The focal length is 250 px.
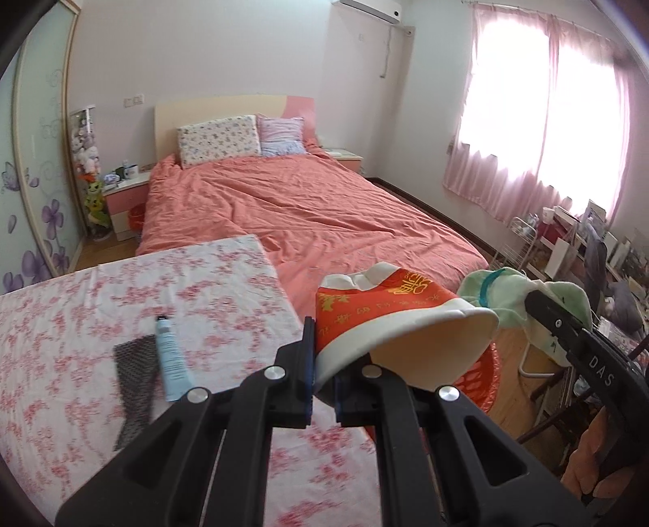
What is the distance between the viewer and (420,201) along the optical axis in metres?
2.653

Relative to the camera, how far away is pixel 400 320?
87 millimetres

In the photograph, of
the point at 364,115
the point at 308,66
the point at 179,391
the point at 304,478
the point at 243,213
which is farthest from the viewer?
the point at 364,115

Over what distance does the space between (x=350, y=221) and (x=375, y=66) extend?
2.297 meters

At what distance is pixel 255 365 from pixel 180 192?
1.307m

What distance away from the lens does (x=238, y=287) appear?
13.69 inches

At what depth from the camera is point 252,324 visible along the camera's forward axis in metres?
0.300

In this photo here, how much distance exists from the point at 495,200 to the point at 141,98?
3.141 metres

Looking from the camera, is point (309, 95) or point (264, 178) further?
point (309, 95)

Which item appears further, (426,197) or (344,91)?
(426,197)

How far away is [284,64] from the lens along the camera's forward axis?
66.75 inches

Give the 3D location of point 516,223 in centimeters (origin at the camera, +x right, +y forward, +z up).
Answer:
(150.9, 149.2, 32.0)

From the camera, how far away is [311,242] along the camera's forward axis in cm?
93.1

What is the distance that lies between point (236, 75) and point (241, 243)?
202.1cm

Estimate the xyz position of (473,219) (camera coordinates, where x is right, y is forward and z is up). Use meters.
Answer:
(1.505, 2.136, 0.451)

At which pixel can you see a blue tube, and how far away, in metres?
[172, 357], 0.225 metres

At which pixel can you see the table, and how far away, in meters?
[122,292], 0.295 meters

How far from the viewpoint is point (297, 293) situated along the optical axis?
70.0 cm

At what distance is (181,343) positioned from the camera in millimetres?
257
